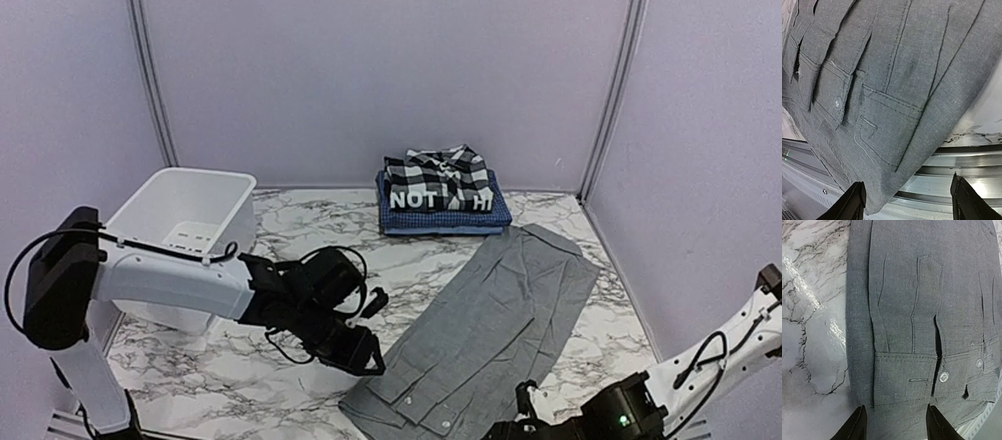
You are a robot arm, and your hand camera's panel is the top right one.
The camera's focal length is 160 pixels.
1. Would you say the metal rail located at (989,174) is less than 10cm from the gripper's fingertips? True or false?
True.
